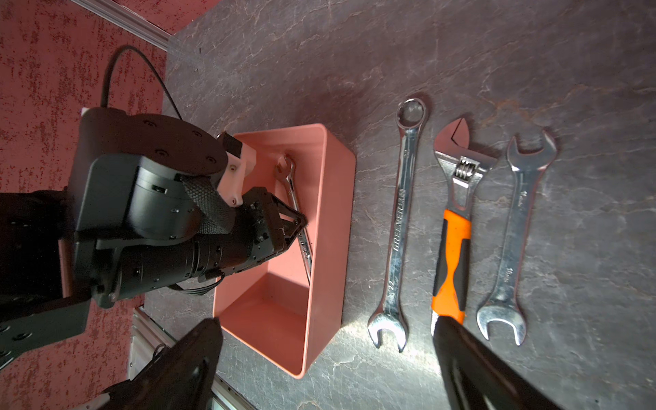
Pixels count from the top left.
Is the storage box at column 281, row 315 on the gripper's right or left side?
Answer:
left
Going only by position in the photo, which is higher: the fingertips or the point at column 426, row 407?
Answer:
the fingertips
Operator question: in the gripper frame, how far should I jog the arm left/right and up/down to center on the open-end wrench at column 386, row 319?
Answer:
6.9 centimeters right, 14.0 centimeters down
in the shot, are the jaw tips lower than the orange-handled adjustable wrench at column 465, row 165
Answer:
yes
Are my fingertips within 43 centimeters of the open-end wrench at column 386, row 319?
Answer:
yes
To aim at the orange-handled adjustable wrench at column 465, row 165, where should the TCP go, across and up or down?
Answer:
13.5 centimeters right, 1.8 centimeters up
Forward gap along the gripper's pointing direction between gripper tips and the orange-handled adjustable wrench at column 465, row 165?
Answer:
15.1 centimeters
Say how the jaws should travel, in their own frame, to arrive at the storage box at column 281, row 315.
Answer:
6.2 centimeters left, 19.2 centimeters down, 16.1 centimeters forward
